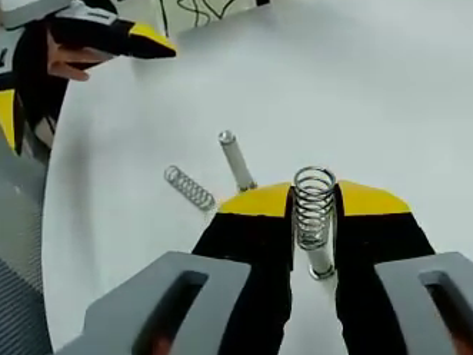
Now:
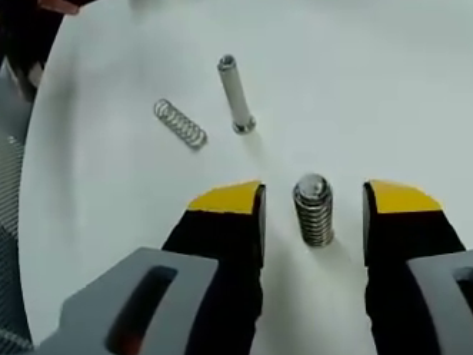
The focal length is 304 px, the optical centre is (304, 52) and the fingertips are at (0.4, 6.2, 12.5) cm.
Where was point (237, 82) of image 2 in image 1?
[239, 154]
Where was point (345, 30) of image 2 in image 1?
[336, 92]
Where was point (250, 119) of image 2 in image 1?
[252, 183]
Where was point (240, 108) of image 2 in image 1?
[243, 175]
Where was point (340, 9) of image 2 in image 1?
[331, 70]
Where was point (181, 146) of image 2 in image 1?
[192, 208]
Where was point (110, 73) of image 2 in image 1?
[120, 139]
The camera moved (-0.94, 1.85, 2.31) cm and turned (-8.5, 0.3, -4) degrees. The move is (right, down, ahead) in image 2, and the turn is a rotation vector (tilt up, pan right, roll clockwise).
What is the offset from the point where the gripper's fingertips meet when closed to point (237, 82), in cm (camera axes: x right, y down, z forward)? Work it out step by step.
In image 1: (239, 154)
Lens distortion: too large to triangulate
Depth by eye ≈ 18.0 cm
Right of the camera = (x - centre x) * depth / focal length = (237 - 304) * 18.0 / 304 = -4.0 cm
Down from the camera = (y - centre y) * depth / focal length = (82 - 52) * 18.0 / 304 = 1.8 cm
Offset = (right, down, depth) - fingertips = (-4.0, 1.8, 18.0) - (0.4, 6.2, 12.5) = (-4.4, -4.4, 5.5) cm
Between the fingers? no
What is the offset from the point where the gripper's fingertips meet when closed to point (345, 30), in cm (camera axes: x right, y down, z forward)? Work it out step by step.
In image 1: (336, 92)
Lens distortion: small
Corrected for the turn = (336, 92) rotated by (8.5, -0.3, 4) degrees = (333, 49)
Parallax in y = 49 - 30 = 19 px
Pixels from centre = 49 - 52 = -3 px
Depth = (focal length * move down - pixels from centre * move ahead) / parallax = (304 * 1.85 - (-3) * 2.31) / 19 = (562.4 - (-6.93)) / 19 = 569.33 / 19 = 30.0 cm
Right of the camera = (x - centre x) * depth / focal length = (345 - 304) * 30.0 / 304 = 4.0 cm
Down from the camera = (y - centre y) * depth / focal length = (30 - 52) * 30.0 / 304 = -2.2 cm
Offset = (right, down, depth) - fingertips = (4.0, -2.2, 30.0) - (0.4, 6.2, 12.5) = (3.6, -8.4, 17.5) cm
Between the fingers? no
